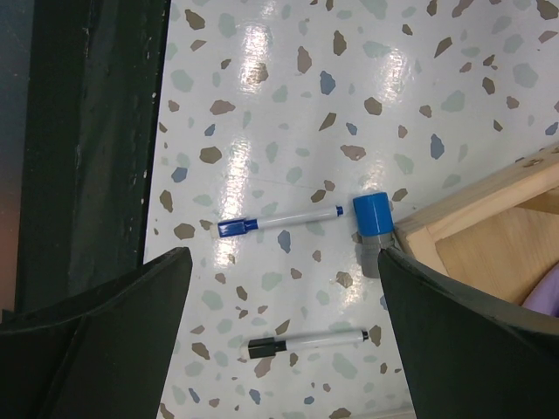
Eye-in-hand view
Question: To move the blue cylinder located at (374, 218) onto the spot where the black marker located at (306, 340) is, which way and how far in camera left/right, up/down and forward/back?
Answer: Left by 0.050 m, down by 0.107 m and forward by 0.038 m

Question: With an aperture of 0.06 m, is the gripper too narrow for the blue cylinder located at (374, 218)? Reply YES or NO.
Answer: NO

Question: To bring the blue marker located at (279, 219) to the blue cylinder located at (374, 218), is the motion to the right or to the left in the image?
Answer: Right

